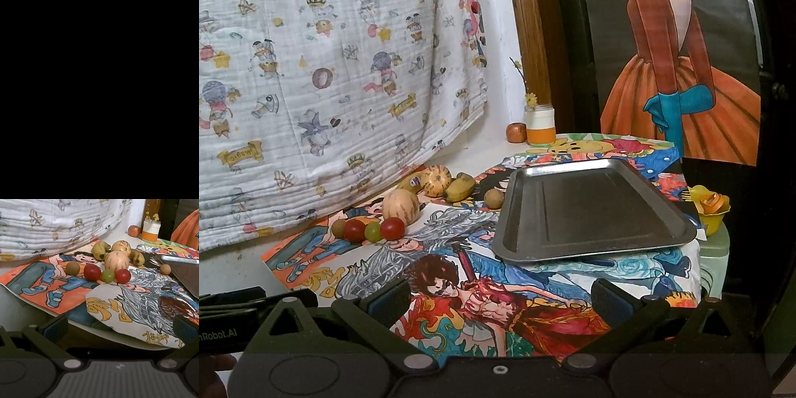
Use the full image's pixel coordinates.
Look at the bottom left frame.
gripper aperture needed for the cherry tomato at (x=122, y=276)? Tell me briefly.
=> About 3.0 centimetres, judging by the image.
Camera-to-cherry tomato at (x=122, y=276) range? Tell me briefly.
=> 30.2 centimetres.
